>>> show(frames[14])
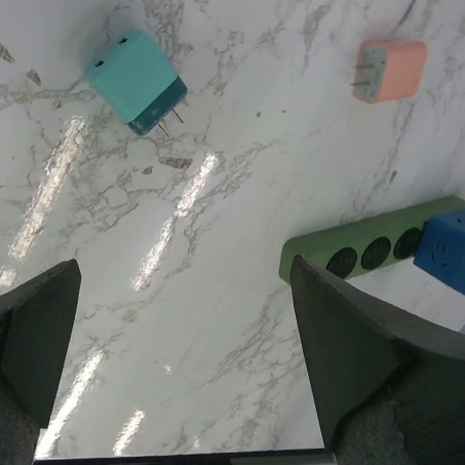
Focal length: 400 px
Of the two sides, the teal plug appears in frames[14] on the left.
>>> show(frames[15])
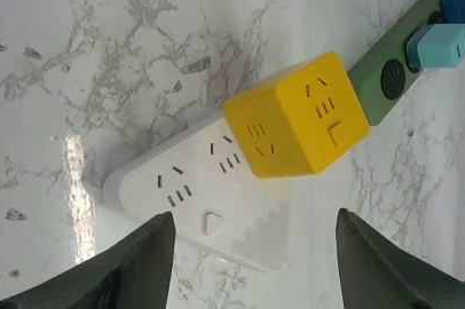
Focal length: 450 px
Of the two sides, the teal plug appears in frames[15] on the right.
